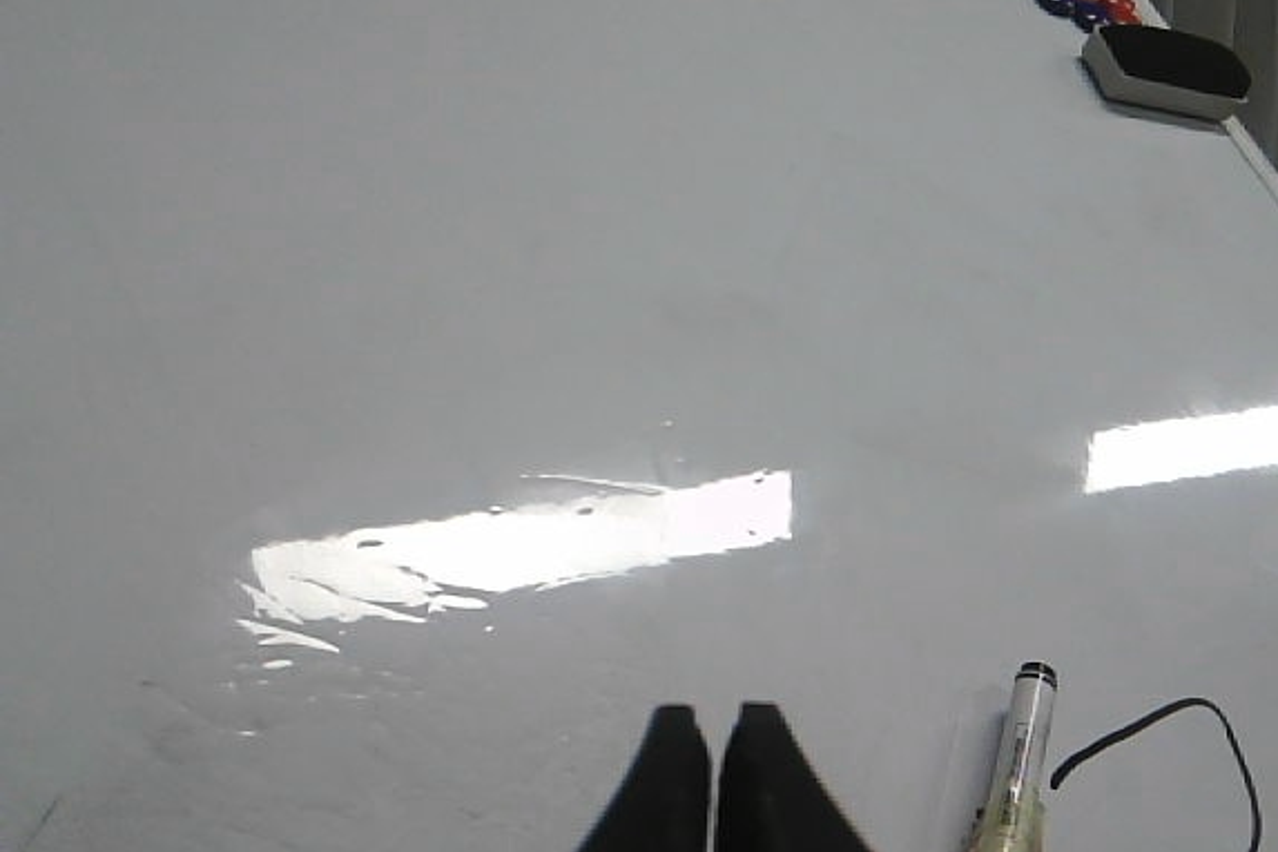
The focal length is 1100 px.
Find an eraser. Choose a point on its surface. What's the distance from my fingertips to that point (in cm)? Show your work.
Where the fingertips would meet: at (711, 783), depth ~ 11.6 cm
Eraser: at (1167, 63), depth ~ 71.4 cm
Forward = object depth - fingertip depth = 71.4 - 11.6 = 59.8 cm
Right of the fingertips ~ 29.1 cm
Down from the fingertips ~ -29.5 cm
Total distance = sqrt(forward**2 + right**2 + down**2) = sqrt(59.8**2 + 29.1**2 + (-29.5)**2) = 72.8 cm
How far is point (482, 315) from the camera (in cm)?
44.0
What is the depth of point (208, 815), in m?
0.312
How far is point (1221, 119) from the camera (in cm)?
74.1
